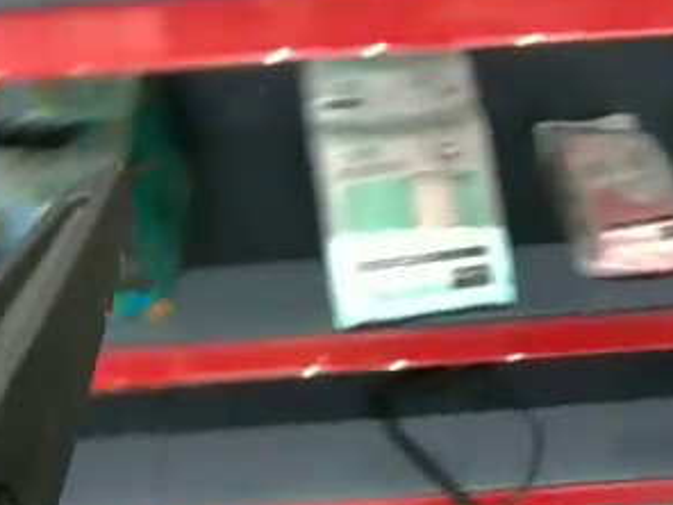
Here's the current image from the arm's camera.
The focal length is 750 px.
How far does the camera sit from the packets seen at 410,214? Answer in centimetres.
About 71.4 cm.
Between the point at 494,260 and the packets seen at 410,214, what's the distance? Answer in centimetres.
About 9.2 cm.
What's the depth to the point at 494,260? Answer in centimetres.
About 71.4 cm.
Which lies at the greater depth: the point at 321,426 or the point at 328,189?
The point at 321,426.
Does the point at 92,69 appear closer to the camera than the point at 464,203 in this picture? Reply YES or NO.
YES.
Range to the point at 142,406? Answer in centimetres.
About 105.0 cm.
